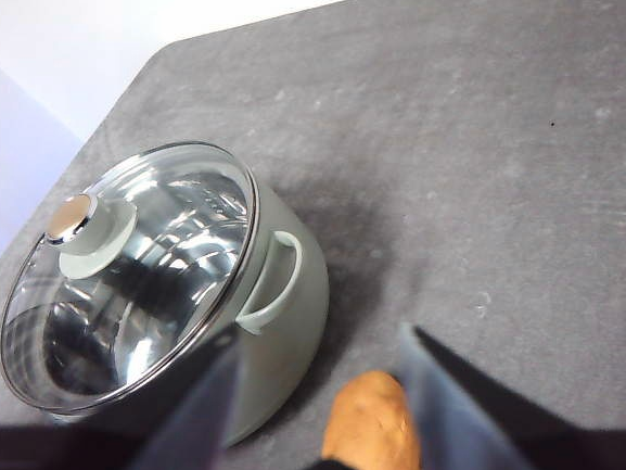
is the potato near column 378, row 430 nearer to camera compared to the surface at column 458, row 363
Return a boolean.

False

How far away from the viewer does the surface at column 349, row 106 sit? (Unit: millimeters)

Around 599 mm.

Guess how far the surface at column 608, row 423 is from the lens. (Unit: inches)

Around 11.6 in.

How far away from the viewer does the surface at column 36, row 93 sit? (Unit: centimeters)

Around 129.4 cm.

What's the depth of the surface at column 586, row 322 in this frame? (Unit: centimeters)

Around 33.3 cm.

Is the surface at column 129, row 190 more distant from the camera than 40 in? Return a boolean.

False

